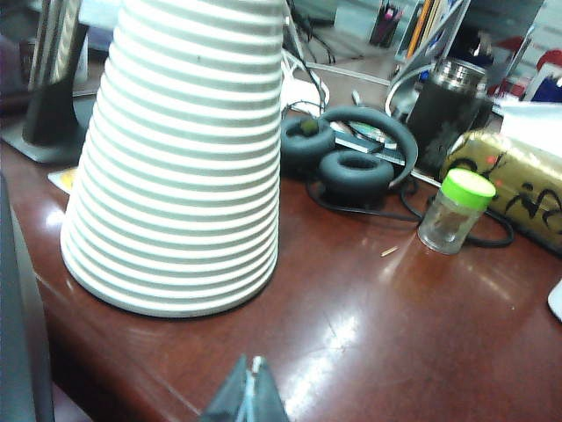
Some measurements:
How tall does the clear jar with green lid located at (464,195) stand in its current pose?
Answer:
0.079 meters
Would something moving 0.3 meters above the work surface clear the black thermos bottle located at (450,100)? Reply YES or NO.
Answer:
YES
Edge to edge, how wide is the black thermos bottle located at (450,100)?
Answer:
0.080 meters
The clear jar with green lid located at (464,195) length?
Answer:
0.091 meters
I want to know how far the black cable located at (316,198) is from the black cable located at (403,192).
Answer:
0.140 meters
